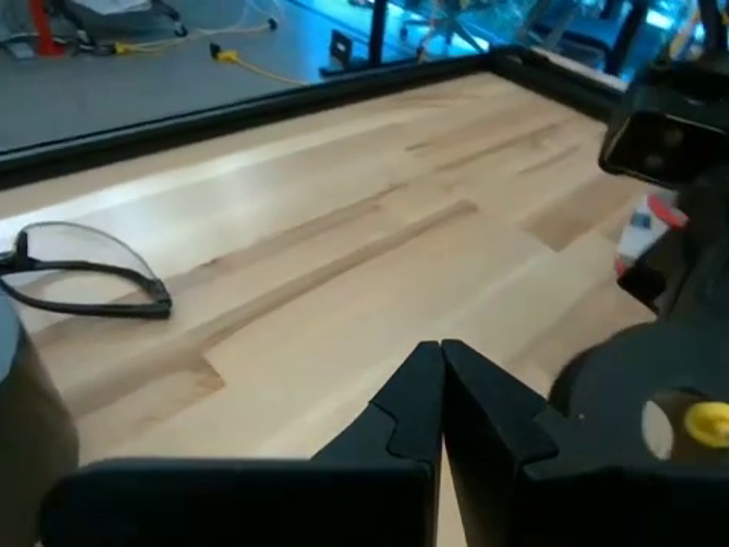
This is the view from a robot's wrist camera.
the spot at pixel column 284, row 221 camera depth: 0.354 metres
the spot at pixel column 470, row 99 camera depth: 0.577 metres
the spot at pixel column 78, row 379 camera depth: 0.240 metres
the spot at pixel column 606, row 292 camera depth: 0.333 metres
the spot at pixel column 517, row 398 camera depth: 0.073 metres
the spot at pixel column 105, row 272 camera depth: 0.295 metres
